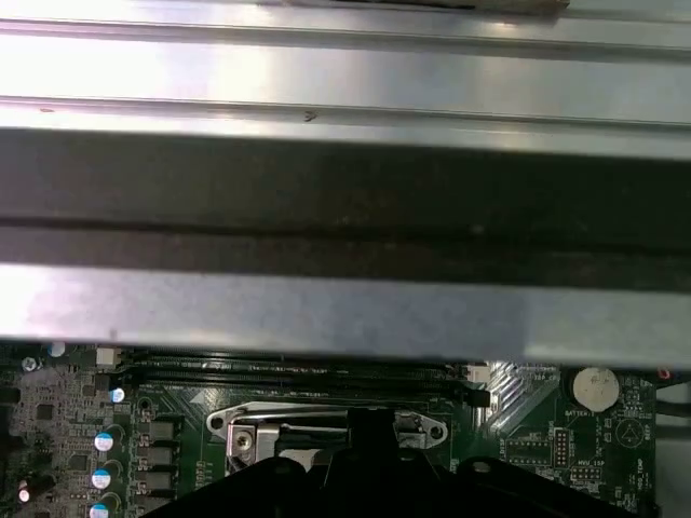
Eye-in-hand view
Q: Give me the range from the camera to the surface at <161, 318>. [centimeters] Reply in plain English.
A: About 3.8cm from the camera.
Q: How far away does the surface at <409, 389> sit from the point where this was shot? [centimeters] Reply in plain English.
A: I'd say 18.3cm.
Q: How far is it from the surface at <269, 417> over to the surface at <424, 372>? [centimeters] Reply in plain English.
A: Around 6.9cm.
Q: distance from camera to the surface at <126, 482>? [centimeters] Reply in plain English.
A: It's roughly 18.0cm from the lens.
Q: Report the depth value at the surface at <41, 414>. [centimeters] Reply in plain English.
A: Close to 18.1cm.
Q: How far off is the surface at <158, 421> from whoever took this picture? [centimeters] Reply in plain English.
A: Approximately 17.9cm.
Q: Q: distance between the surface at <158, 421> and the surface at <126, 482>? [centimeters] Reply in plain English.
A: My estimate is 3.1cm.
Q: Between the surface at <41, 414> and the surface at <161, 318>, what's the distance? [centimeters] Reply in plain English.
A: That's roughly 19.2cm.
